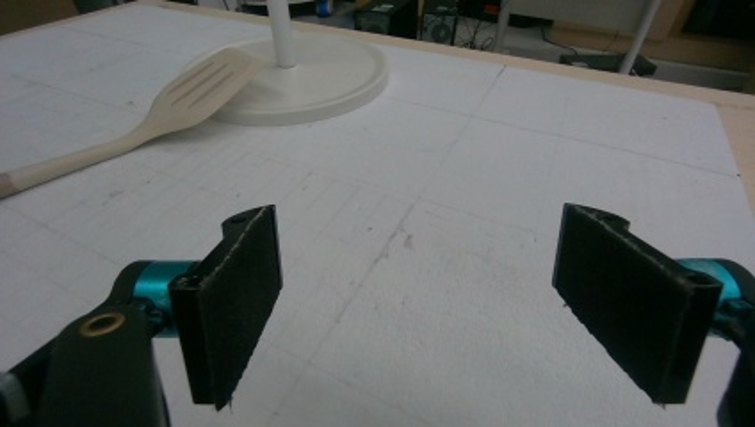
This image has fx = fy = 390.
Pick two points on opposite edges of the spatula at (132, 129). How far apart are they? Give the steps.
Actual span ~ 19.6 cm
Opposite edges: (31, 187), (257, 58)
Span in pixels = sqrt((257 - 31)**2 + (187 - 58)**2) = 260 px
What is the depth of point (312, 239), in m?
0.227
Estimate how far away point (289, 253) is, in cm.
21.9
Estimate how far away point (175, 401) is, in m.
0.158
